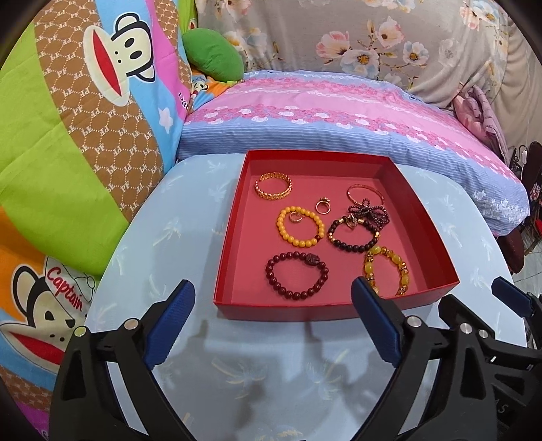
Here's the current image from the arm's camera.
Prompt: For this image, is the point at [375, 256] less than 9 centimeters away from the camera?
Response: No

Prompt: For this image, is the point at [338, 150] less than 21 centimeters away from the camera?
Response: No

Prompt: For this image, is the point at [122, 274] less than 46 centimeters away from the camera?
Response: Yes

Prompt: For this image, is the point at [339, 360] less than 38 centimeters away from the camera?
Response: Yes

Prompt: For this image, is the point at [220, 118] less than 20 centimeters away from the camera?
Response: No

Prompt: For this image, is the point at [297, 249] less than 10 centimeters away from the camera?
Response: No

